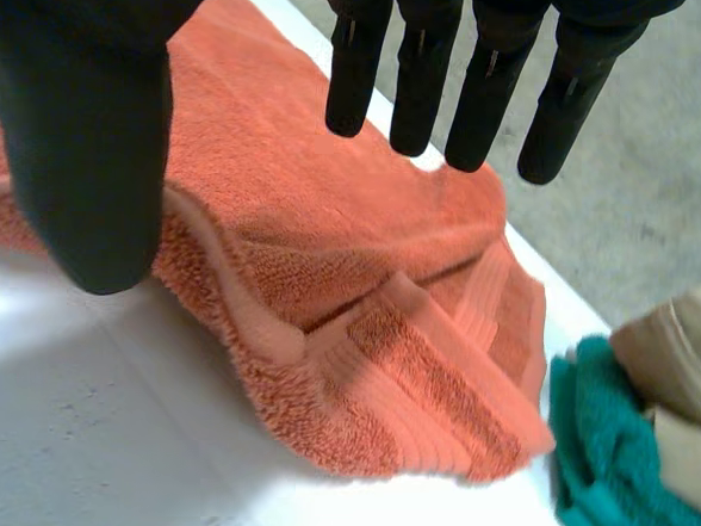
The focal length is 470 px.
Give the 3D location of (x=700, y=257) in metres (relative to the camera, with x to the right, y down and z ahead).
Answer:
(0.395, -0.007, 0.526)

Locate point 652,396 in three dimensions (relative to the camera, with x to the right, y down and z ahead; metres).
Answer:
(0.162, 0.072, 0.250)

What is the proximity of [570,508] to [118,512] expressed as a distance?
0.201 m

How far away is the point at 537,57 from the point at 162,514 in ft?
1.953

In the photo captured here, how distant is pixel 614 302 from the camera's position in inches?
22.68

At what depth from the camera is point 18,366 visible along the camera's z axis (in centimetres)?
12.2

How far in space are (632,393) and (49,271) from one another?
29.1cm

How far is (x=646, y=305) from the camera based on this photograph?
561 mm

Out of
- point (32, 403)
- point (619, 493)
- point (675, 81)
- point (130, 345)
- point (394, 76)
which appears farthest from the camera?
point (394, 76)

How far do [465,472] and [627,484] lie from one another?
7.7 centimetres

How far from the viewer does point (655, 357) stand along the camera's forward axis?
23.5 cm

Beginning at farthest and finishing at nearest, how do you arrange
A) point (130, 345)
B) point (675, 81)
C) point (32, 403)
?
1. point (675, 81)
2. point (130, 345)
3. point (32, 403)

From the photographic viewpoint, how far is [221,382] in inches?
6.20

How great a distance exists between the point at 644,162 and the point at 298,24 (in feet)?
1.512

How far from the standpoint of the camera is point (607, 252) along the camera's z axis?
56.7 cm

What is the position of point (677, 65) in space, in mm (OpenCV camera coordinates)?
(348, -210, 496)

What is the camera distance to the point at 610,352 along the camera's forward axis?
1.065 ft

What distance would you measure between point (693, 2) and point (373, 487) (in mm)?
579

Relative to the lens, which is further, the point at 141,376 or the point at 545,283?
the point at 545,283

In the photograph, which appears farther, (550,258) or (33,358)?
(550,258)

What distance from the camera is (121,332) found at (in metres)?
0.146

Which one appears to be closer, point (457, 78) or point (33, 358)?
point (33, 358)

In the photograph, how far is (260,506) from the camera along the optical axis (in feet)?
0.454
